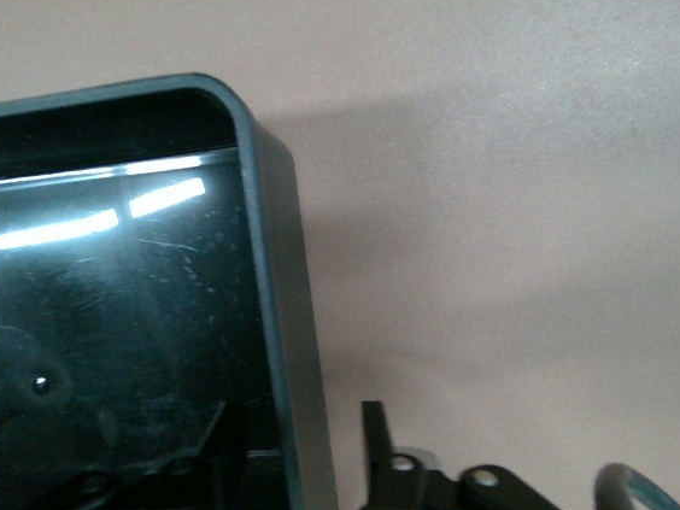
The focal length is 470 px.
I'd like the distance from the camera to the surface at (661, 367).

Depth: 0.205 metres.

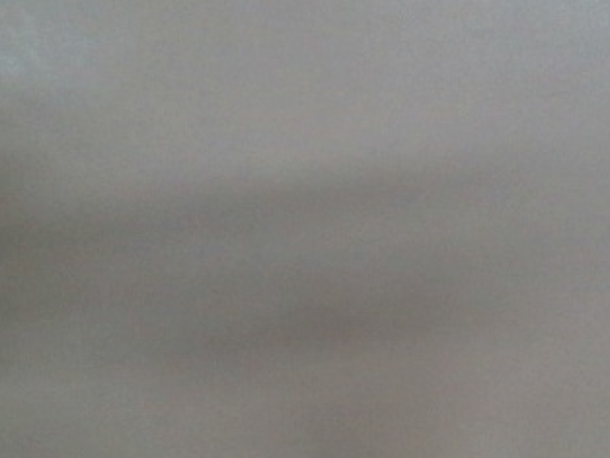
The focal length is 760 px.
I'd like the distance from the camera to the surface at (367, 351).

Depth: 0.655 metres.

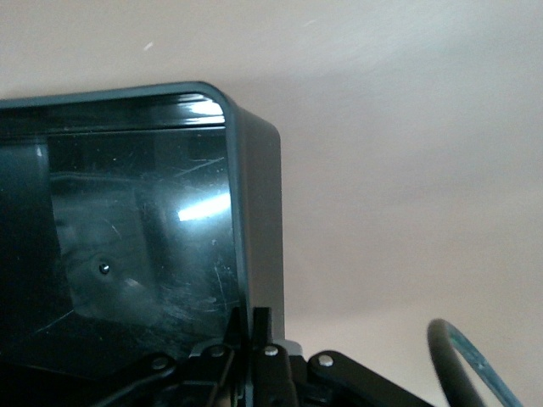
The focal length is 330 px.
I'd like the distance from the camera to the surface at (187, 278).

Depth: 0.240 metres.

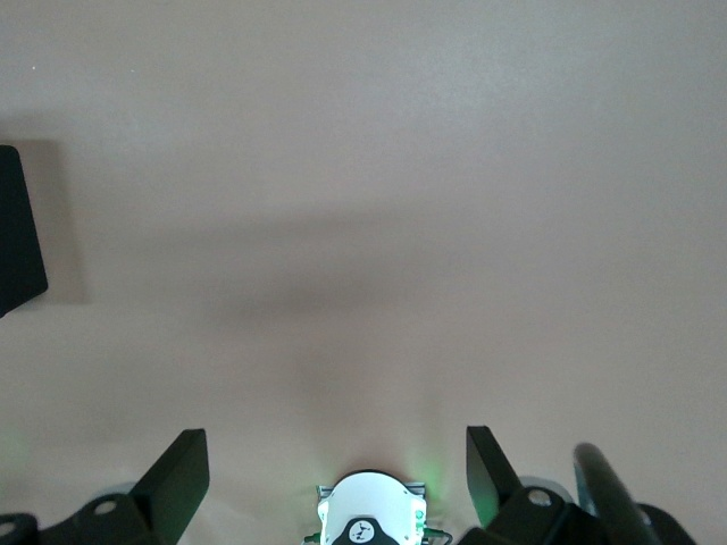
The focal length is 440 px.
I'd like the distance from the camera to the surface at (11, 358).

Depth: 0.729 metres.

